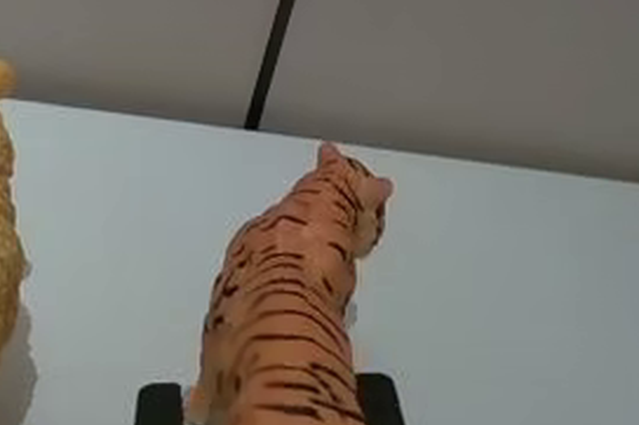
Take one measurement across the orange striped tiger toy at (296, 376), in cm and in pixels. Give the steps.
Real span: about 2.8 cm
Opposite edges: (201, 368), (356, 381)
Apparent span = sqrt((356 - 201)^2 + (381 - 368)^2) = 156 px
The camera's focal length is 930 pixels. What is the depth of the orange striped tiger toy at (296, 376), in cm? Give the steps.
Depth = focal length * real span / apparent span = 930 * 2.8 / 156 = 16.7 cm
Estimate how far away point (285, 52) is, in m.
0.265
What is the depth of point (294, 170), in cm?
26.9
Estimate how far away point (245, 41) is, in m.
0.262
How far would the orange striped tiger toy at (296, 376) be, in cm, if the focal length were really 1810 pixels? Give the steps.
Depth = focal length * real span / apparent span = 1810 * 2.8 / 156 = 32.5 cm
